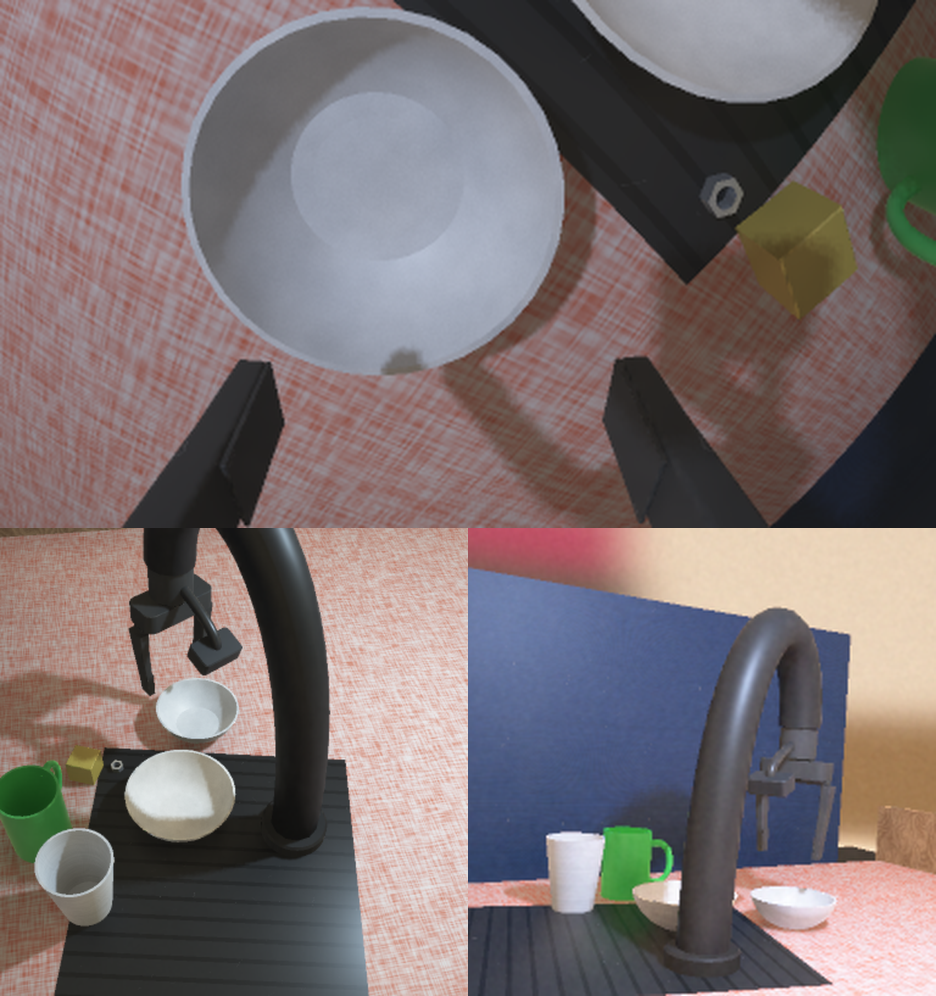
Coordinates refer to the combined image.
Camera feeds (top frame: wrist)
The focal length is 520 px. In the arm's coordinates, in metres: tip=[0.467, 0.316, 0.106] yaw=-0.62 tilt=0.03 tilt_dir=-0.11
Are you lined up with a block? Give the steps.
Block: pixel (798, 248)
Spot straight below the gripper: (436, 248)
Error right in the image ≈ 0.144 m
Error up in the image ≈ 0.007 m
Image right, in the arm's axes = (cos(yaw), sin(yaw)) = (cos(-0.62), sin(-0.62)) = (0.814, -0.581)
Image up, in the arm's axes = (-sin(yaw), cos(yaw)) = (0.581, 0.814)
Move = error right * image right + error up * image up = 0.144 * (0.814, -0.581) + 0.007 * (0.581, 0.814) = (0.121, -0.078) m
New position = tip + move = (0.467, 0.316) + (0.121, -0.078) = (0.588, 0.238) m
Length of the move = sqrt(0.121^2 + (-0.078)^2) = 0.144 m
Lined up (within 0.02 m)? 0.144 >= 0.02, so no
